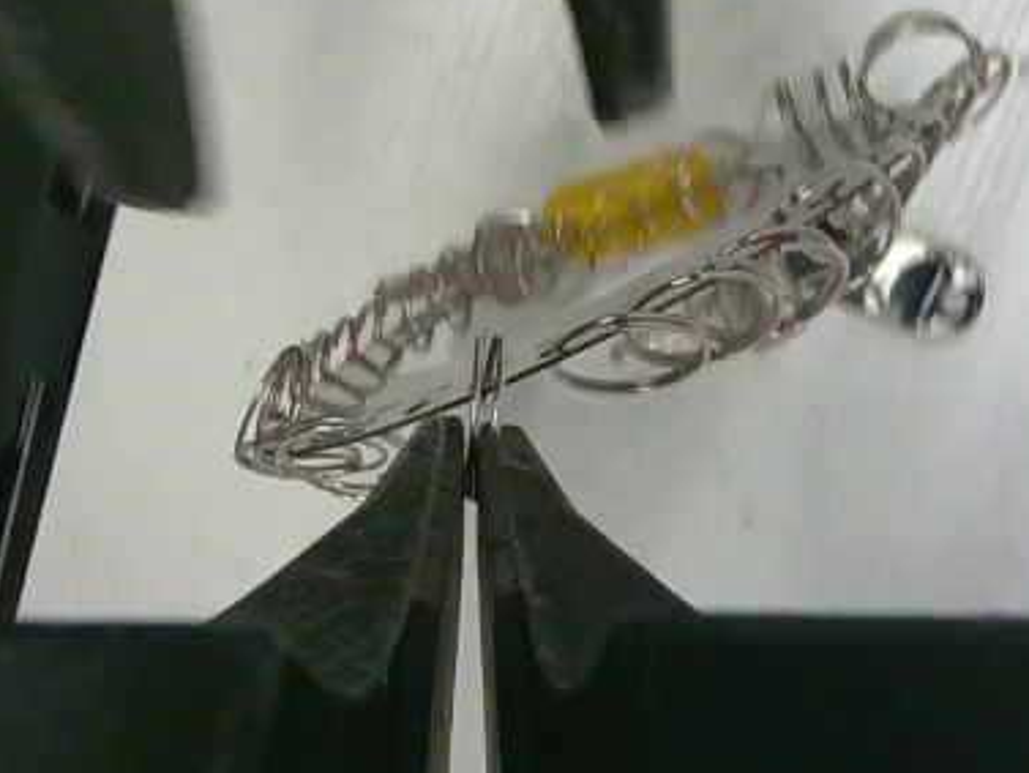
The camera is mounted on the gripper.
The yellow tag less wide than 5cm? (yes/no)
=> yes
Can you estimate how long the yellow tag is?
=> roughly 4.5cm
